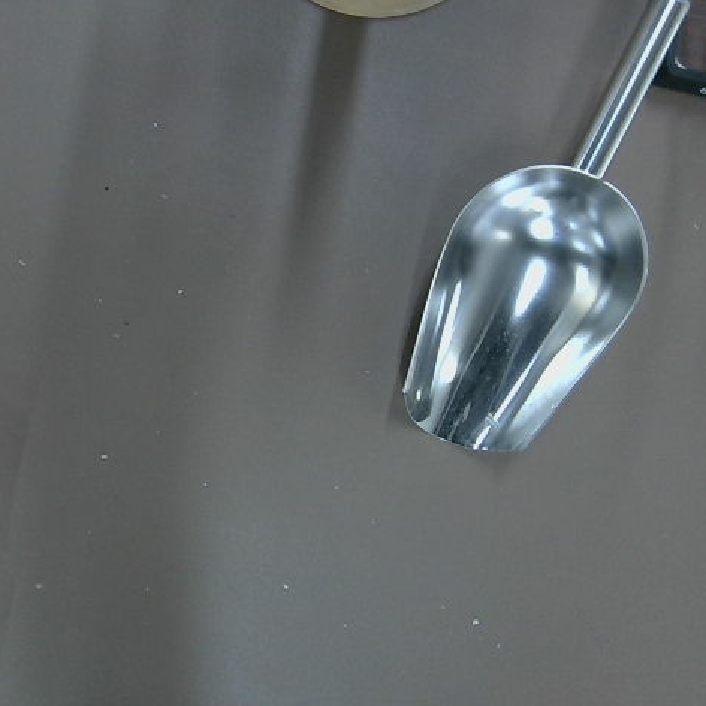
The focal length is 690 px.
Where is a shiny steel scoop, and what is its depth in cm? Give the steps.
Location: (540, 271)
Endpoints: (505, 176), (644, 283)
Size in pixels = √((644 − 505)² + (283 − 176)²) = 175 px
True size ≈ 8.5 cm
Depth = focal length × true size ÷ size in pixels = 690 × 8.5 ÷ 175 = 33.5 cm
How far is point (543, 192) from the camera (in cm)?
34.1
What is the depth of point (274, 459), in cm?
36.7
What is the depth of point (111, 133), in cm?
37.2
